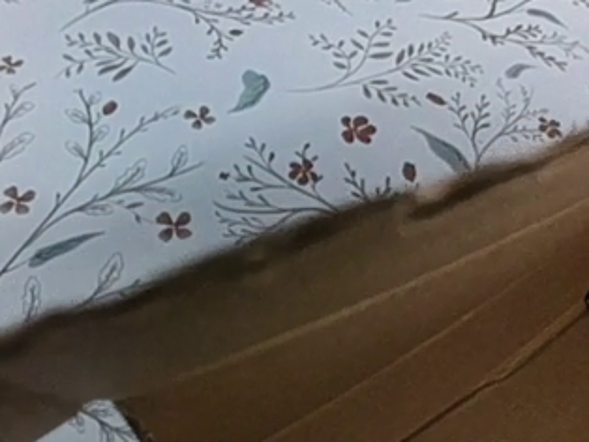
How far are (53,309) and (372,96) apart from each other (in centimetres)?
16.9

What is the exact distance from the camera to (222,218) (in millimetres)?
242

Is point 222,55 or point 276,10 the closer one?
point 222,55

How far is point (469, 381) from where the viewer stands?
205 millimetres

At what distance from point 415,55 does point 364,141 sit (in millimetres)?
68

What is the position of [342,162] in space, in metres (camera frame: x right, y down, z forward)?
(0.020, -0.025, 0.267)

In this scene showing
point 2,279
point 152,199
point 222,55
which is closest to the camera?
point 2,279

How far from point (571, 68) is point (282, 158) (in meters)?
0.188

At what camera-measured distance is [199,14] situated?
0.301 metres

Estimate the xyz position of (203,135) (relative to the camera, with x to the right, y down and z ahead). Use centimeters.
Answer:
(-3.7, -3.5, 26.2)

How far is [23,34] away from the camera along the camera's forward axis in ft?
0.908

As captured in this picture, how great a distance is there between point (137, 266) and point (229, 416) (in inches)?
4.02

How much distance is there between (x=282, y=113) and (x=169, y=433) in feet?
0.575

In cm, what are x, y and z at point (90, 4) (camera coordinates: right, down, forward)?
(-9.9, -10.8, 29.4)

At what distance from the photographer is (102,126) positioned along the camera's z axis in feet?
0.837

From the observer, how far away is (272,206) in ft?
0.816

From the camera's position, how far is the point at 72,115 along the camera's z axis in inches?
10.07

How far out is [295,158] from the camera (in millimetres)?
263

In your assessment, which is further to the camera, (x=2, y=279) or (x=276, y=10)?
(x=276, y=10)

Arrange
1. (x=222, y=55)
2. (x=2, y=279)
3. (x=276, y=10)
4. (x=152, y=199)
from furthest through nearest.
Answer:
(x=276, y=10) > (x=222, y=55) > (x=152, y=199) > (x=2, y=279)

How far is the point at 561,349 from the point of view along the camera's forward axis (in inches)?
8.71

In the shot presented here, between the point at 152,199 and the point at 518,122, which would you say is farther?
the point at 518,122

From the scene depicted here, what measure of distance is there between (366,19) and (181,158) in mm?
133
